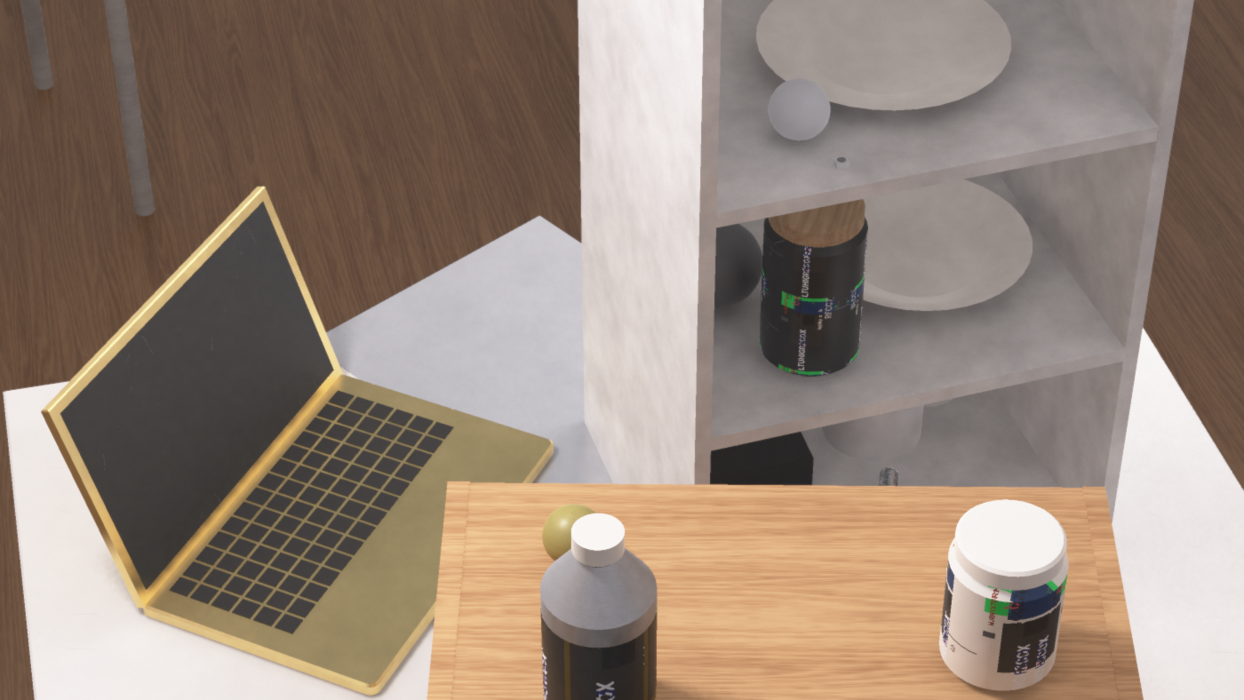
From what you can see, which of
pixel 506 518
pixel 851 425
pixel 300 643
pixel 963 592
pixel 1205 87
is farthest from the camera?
pixel 1205 87

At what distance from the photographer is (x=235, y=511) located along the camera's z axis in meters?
2.171

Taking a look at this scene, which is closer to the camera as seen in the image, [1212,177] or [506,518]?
[506,518]

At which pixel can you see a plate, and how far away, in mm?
[943, 247], 2099 mm

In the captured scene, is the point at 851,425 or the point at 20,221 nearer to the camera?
the point at 851,425

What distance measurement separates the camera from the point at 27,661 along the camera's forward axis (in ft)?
10.601

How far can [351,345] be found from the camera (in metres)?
2.350

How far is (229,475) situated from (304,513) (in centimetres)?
6.8

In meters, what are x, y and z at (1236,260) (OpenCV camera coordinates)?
(0.870, -0.126, 3.823)

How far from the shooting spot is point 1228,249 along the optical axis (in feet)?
12.609

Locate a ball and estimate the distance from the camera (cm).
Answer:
(799, 109), 183.9 cm

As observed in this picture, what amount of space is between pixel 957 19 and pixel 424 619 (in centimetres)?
60.9

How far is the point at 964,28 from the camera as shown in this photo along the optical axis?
1.958 metres

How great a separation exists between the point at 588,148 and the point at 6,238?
6.558ft

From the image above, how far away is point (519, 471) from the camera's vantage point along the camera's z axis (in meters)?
2.207

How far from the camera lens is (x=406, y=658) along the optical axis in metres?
2.063

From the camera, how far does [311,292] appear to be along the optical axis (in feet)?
12.378

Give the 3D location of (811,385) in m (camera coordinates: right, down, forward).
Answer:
(0.139, 0.026, 1.979)

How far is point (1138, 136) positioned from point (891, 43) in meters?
0.195
